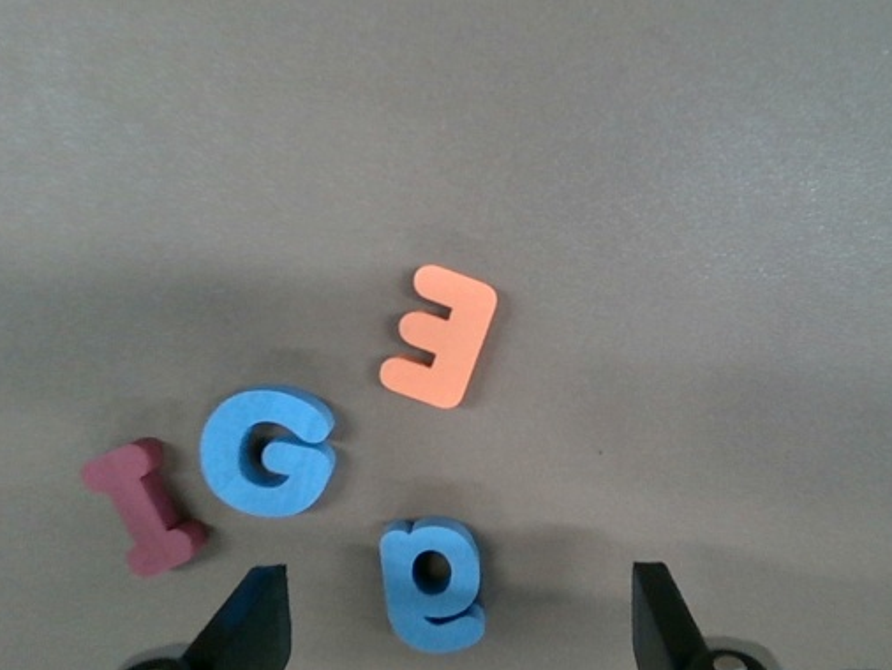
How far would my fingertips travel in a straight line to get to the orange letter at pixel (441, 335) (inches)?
Roughly 2.4 inches
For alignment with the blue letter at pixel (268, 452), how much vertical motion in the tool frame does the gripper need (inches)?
Up by 1.3 inches
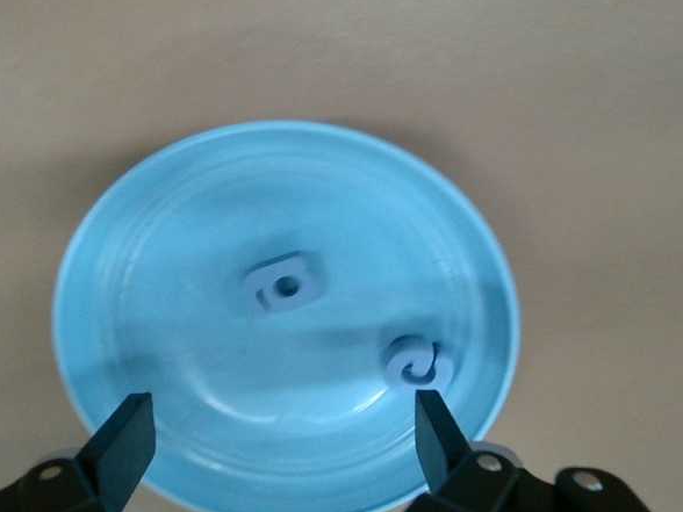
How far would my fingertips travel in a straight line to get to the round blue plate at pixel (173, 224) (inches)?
Roughly 3.5 inches
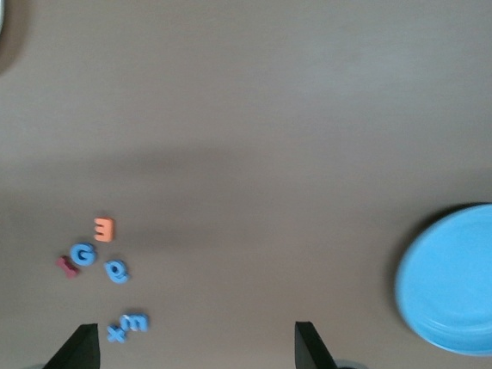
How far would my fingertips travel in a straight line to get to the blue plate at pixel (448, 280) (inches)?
Roughly 15.5 inches
